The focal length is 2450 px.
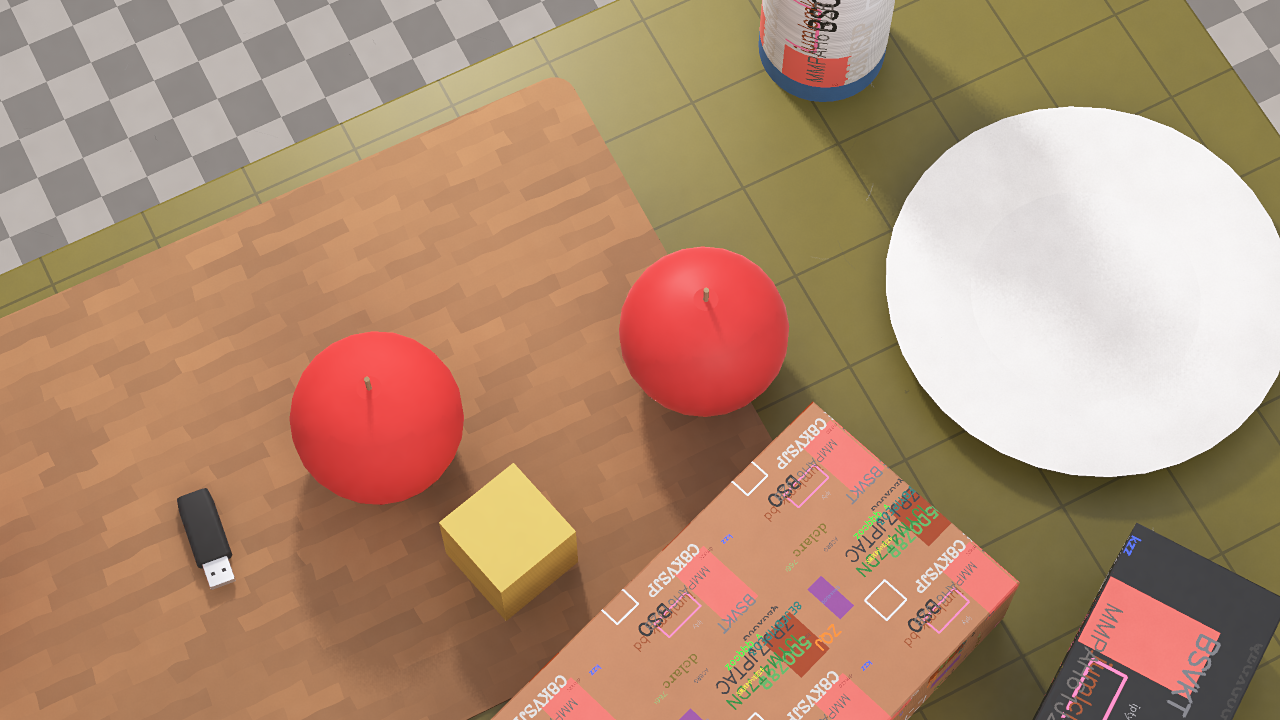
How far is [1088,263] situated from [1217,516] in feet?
0.46

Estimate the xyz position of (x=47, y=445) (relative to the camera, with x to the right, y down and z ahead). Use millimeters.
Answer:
(-281, 41, 1165)

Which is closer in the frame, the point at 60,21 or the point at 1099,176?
the point at 1099,176

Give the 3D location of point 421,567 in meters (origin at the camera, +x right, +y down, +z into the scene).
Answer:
(-0.102, 0.097, 1.141)

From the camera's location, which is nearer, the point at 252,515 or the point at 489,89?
the point at 252,515

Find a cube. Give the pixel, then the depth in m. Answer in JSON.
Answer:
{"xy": [509, 541], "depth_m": 1.100}

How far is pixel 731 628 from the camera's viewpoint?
1.07m

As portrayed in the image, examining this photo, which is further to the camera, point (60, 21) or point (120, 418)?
point (60, 21)

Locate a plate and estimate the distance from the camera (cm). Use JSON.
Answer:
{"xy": [1087, 291], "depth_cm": 119.3}

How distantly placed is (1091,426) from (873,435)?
103 mm

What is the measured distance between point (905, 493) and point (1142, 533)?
4.14 inches

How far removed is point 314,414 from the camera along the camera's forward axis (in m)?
1.10

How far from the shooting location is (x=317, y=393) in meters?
1.10

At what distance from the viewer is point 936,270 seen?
119.0 centimetres

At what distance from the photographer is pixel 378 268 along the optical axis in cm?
120.1

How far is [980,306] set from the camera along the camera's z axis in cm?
119.0

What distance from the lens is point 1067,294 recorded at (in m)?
1.19

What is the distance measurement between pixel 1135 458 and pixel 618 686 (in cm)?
27.3

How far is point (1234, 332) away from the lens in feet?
3.86
